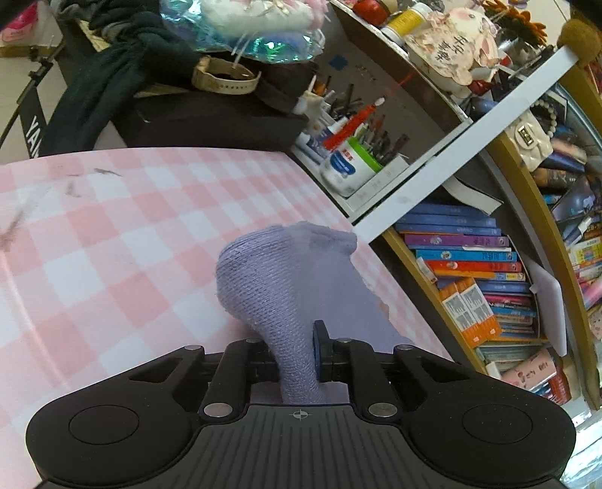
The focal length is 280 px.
dist the surface at <411, 281> to the surface at <477, 216> (centimeters)? Digits only. 19.6
Point to a watch, then give the depth in centimeters. <227, 84>, 29.3 centimeters
Pick the nearer of the surface at <289, 146> and the pink checked cloth seen at <113, 233>. pink checked cloth seen at <113, 233>
What is the distance between the camera and the surface at <313, 201> (centimeters)? Digits only. 41.2
